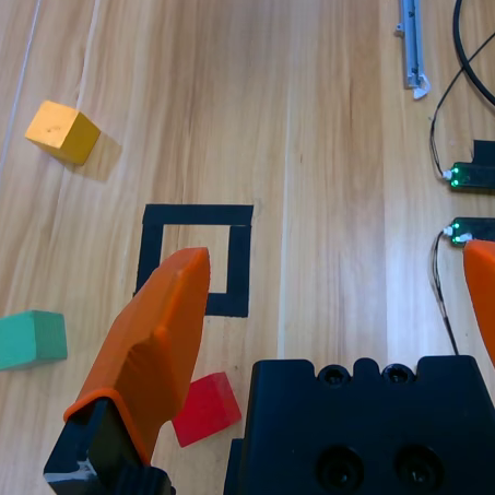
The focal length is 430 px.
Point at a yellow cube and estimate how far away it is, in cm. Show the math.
Location: (62, 131)
Edges: (51, 154), (76, 109)
Size in the image = sqrt((76 - 51)^2 + (154 - 109)^2) = 51 px
Physical size: about 4.7 cm
Distance = focal length * physical size / size in the image = 430 * 4.7 / 51 = 39.6 cm
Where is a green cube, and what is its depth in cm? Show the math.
Location: (25, 340)
Edges: (21, 312), (29, 365)
Size in the image = sqrt((29 - 21)^2 + (365 - 312)^2) = 54 px
Physical size: about 4.2 cm
Distance = focal length * physical size / size in the image = 430 * 4.2 / 54 = 33.4 cm
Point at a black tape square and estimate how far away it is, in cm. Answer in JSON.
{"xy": [239, 263], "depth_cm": 38.3}
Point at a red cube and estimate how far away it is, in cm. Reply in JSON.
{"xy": [207, 408], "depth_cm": 31.4}
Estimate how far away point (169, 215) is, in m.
0.399
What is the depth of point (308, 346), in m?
0.360
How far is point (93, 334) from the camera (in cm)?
37.3
